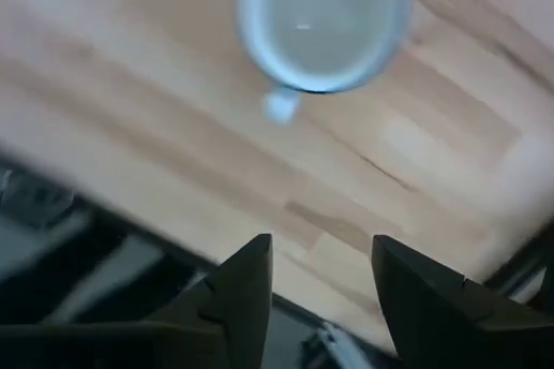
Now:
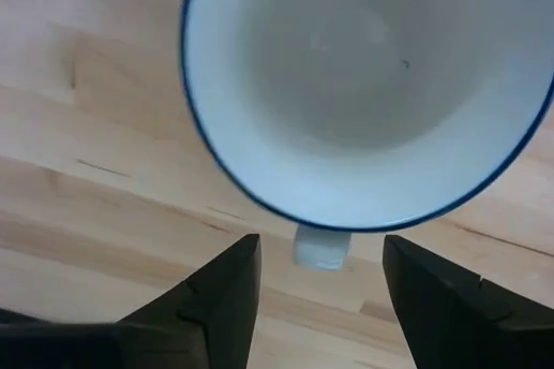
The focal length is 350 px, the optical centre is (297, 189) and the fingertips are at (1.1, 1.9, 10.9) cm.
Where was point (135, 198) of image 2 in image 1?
[152, 83]
